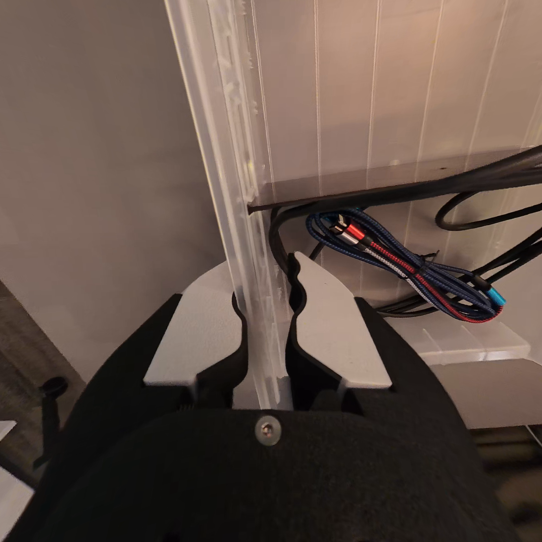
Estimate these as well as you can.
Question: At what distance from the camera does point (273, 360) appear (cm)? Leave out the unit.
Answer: 14.3

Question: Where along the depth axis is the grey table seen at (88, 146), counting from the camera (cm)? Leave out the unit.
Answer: 15.8

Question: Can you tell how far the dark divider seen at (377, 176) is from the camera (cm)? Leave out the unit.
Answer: 16.5

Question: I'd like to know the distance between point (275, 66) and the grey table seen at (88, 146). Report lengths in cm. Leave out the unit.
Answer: 13.6

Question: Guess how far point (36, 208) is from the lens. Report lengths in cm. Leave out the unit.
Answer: 17.8

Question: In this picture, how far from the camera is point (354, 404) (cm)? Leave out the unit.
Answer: 6.0

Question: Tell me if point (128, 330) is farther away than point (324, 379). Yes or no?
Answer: Yes.

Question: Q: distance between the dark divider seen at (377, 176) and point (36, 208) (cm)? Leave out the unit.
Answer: 26.2

